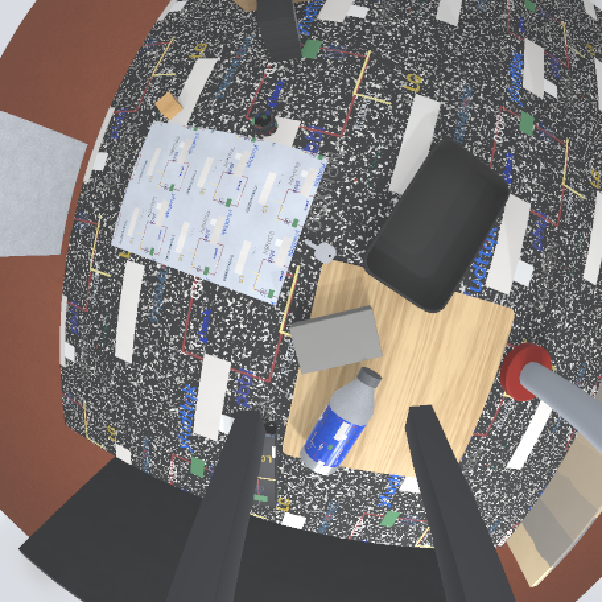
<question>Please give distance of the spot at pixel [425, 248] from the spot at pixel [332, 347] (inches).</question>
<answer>6.9 in.</answer>
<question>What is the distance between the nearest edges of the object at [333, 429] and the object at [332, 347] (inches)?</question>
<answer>0.4 in.</answer>
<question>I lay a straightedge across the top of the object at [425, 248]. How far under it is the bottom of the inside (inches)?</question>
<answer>1.3 in.</answer>
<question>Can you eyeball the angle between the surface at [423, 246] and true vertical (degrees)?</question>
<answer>90°.</answer>
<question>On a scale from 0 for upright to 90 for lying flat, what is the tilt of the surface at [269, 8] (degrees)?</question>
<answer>90°.</answer>
